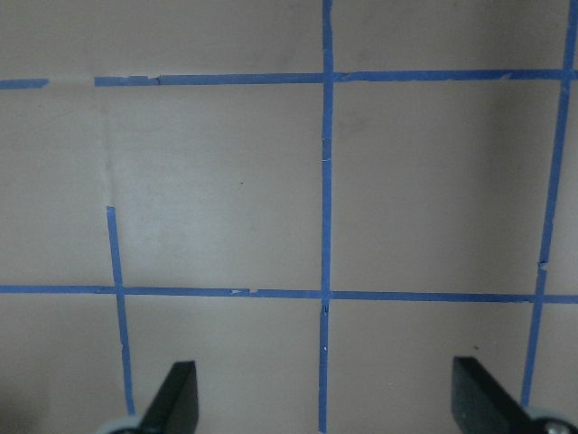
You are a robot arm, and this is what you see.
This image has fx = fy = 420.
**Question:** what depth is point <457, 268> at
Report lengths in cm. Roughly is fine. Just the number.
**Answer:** 46

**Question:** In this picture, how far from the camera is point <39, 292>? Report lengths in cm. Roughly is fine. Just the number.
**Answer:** 51

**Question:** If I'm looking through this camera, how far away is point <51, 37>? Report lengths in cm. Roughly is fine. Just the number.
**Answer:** 46

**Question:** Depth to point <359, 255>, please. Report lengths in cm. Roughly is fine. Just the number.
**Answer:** 48

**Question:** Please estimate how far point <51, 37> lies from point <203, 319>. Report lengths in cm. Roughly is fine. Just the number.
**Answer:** 36

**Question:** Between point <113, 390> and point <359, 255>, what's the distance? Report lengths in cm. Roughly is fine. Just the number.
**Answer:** 36

